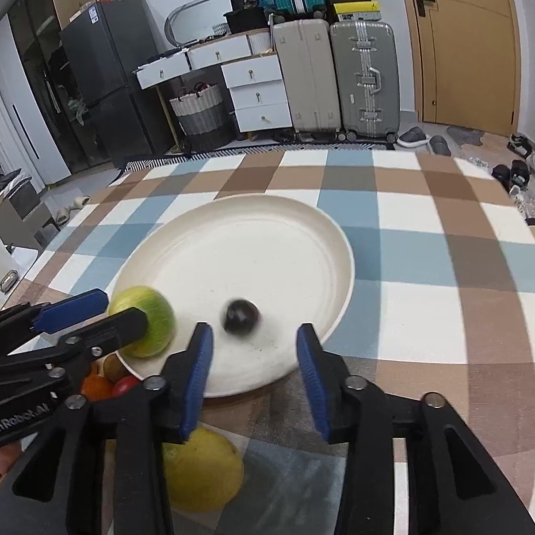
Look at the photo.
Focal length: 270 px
[request] Work out how far the small dark fruit at pixel (240,316) is from the camera's viewpoint.
A: 19 cm B: 10 cm
[reply] A
[request] Estimate the small dark fruit at pixel (240,316)'s real width, not how big it looks in the image.
A: 1 cm B: 3 cm
[reply] B
[request] Please report the distance between the lens and the yellow fruit at pixel (201,468).
A: 10 cm B: 34 cm C: 19 cm
[reply] A
